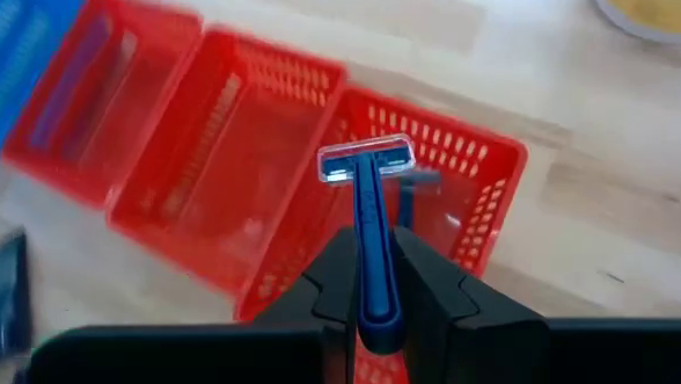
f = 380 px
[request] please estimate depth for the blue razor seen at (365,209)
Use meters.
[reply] 0.113
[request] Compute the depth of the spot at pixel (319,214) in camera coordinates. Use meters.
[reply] 0.253
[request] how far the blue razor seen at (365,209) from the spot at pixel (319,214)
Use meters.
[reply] 0.142
